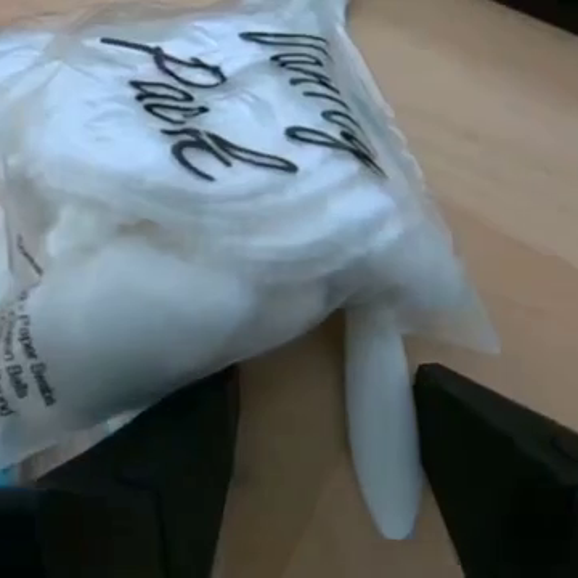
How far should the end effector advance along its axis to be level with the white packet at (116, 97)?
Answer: About 1.5 cm along the axis.
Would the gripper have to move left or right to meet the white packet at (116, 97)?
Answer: Left, that's it.
